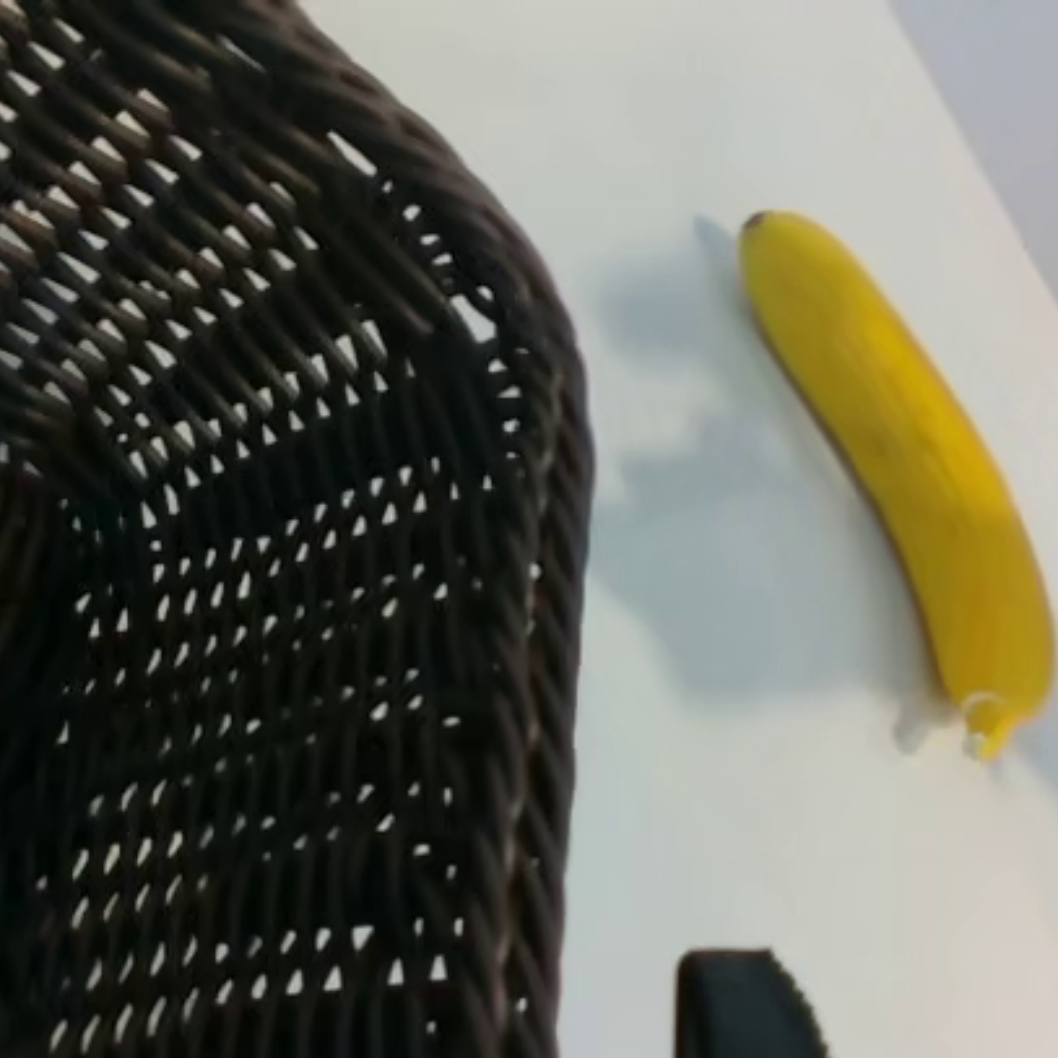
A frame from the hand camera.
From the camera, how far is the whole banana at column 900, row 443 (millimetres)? 434 mm
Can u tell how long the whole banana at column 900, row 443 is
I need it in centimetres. 17.9 cm
